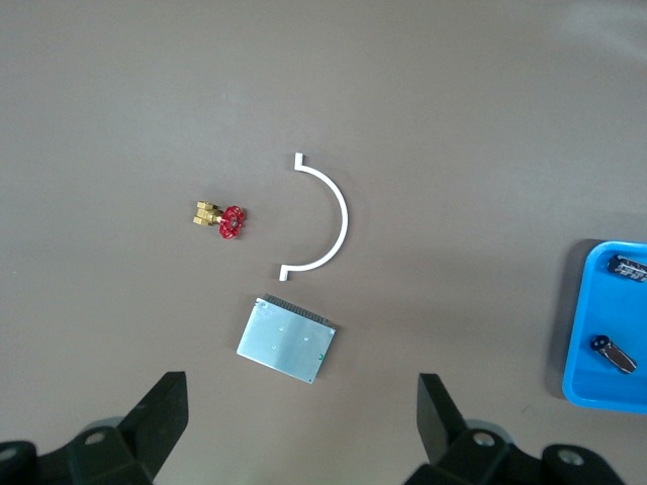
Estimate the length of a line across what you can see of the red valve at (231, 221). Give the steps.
True size ≈ 5.0 cm
Opposite edges: (227, 239), (235, 206)
Apparent size = √((235 − 227)² + (239 − 206)²) = 34 px
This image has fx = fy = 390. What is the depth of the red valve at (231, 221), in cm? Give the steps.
Depth = focal length × true size ÷ apparent size = 390 × 5.0 ÷ 34 = 57.4 cm
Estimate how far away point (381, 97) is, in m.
0.590
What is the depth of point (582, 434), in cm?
64.4
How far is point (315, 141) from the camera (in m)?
0.603
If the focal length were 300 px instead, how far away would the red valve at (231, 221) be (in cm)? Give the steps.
Depth = focal length × true size ÷ apparent size = 300 × 5.0 ÷ 34 = 44.1 cm
